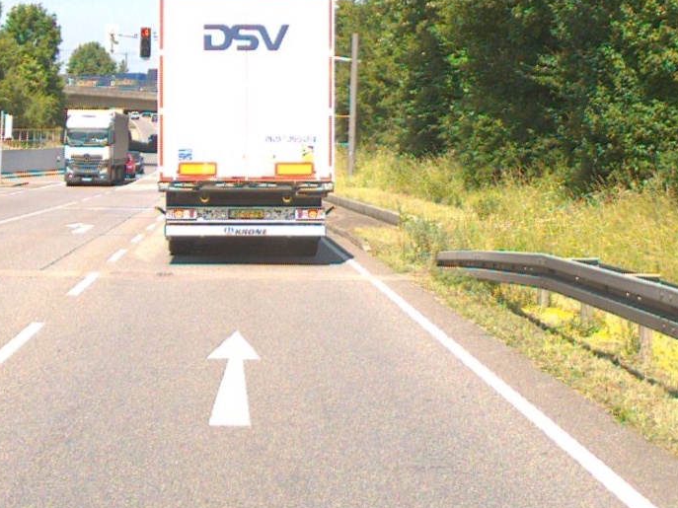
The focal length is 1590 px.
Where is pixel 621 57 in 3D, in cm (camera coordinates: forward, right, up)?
(2907, 513, 342)

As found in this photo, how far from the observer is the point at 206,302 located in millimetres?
16989

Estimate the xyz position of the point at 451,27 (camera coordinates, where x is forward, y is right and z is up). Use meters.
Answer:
(43.20, 3.05, 5.87)

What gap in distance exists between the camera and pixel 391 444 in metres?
8.73

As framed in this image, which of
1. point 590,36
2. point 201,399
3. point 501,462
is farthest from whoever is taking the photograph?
point 590,36

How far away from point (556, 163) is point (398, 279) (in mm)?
16935

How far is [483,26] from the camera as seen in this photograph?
40.6 meters

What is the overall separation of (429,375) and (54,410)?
9.69 ft

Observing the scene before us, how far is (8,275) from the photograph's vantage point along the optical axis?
66.8 ft

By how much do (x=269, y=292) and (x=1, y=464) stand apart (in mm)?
10437

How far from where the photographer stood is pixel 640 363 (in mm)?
11882

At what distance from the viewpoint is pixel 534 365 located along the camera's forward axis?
1209cm

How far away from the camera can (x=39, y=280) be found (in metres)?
19.6

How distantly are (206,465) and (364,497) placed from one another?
39.3 inches

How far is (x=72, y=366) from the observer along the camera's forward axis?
11687 mm

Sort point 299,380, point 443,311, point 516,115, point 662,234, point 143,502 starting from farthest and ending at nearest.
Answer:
point 516,115 → point 662,234 → point 443,311 → point 299,380 → point 143,502

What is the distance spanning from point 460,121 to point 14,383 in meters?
32.9

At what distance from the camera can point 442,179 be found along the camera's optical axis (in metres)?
41.8

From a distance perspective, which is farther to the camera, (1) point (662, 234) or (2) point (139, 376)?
(1) point (662, 234)

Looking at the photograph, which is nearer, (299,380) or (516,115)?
(299,380)

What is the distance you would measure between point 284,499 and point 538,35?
97.1 ft

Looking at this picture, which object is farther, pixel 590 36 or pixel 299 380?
pixel 590 36

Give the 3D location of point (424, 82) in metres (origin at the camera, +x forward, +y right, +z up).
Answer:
(52.25, 2.83, 5.39)
